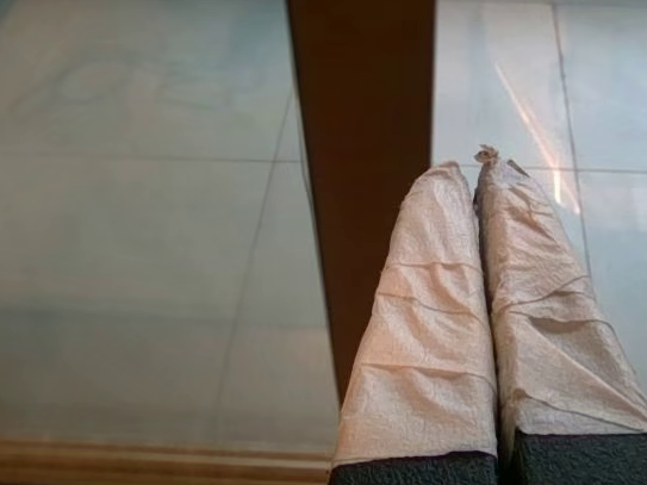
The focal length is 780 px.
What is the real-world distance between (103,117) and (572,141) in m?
0.34

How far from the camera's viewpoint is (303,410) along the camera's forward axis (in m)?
0.86

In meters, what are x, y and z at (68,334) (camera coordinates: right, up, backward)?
(-0.241, -0.088, -0.766)

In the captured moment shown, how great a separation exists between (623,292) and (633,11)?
0.32 m

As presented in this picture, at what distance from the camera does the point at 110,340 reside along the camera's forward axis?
76.4cm

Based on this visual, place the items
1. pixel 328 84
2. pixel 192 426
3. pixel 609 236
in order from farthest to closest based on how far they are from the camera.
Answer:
1. pixel 192 426
2. pixel 609 236
3. pixel 328 84

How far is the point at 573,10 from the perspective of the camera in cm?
49.0

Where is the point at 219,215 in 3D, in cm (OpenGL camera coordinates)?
(-7.8, 2.1, -60.5)

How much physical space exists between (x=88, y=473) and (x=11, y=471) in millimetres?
101

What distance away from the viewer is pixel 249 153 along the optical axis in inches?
21.68

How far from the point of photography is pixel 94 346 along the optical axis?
775 millimetres

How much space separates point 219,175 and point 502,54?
0.22 meters

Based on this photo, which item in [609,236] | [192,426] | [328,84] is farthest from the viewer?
[192,426]

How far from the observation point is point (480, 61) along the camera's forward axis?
526mm

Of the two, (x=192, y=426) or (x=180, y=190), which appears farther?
(x=192, y=426)

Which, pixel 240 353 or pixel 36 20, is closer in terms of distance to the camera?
pixel 36 20

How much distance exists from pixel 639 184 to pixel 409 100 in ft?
0.81

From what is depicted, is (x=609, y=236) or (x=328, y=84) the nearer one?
(x=328, y=84)

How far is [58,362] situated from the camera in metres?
0.82

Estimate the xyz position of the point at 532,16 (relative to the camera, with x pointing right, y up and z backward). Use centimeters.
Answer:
(13.7, 14.9, -49.5)

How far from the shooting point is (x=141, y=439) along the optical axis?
0.94m

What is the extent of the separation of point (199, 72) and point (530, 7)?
0.712 feet

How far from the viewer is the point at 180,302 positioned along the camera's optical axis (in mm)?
698
